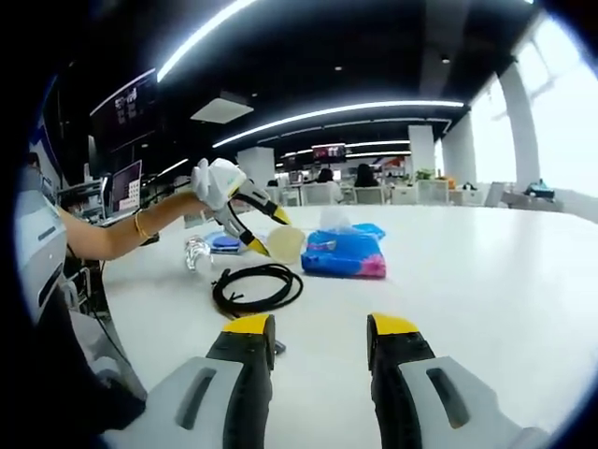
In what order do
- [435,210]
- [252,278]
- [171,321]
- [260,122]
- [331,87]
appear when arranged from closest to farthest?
[171,321]
[252,278]
[435,210]
[331,87]
[260,122]

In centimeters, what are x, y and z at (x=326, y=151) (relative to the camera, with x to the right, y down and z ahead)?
(21.3, -134.6, 328.9)

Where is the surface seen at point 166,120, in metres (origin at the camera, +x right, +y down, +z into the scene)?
(-3.060, -2.234, 2.785)

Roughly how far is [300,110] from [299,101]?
412mm

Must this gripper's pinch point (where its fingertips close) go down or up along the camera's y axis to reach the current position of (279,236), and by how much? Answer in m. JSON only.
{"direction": "up", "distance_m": 0.040}

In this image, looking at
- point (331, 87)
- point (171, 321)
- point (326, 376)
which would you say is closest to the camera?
point (326, 376)

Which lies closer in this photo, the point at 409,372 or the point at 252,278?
the point at 409,372

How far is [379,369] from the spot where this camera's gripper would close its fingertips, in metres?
0.065

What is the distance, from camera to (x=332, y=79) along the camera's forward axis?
266.3cm

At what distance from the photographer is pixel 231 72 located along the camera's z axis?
2053 millimetres

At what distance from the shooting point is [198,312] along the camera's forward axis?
213mm

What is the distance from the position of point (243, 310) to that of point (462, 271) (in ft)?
1.096

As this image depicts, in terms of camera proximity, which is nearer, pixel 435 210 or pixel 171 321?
pixel 171 321

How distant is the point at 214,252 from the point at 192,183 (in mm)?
258

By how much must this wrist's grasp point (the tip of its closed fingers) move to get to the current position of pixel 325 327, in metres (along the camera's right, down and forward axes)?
(0.000, 0.049, 0.062)

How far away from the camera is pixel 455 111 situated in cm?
281.3

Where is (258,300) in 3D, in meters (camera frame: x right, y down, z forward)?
(-0.069, 0.090, 0.227)

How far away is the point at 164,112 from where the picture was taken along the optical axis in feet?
8.192

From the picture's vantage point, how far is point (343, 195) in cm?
296.2

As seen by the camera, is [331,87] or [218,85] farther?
[331,87]

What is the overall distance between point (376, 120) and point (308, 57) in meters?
2.803

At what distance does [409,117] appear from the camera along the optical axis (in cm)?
398.3

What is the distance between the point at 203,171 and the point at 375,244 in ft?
0.930

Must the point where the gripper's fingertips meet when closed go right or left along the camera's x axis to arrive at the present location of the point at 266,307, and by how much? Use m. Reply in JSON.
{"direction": "left", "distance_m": 0.071}

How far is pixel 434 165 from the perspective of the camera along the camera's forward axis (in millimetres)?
4257

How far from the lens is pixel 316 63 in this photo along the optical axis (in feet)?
7.071

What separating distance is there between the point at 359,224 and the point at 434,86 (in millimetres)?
3933
